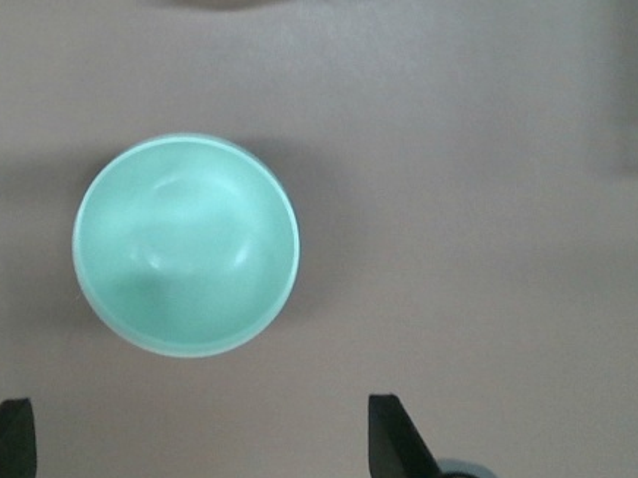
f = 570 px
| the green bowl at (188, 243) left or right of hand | left |
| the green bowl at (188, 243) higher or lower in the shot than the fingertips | higher |
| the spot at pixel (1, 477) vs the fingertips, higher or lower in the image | lower |
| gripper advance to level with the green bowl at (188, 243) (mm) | 210 |
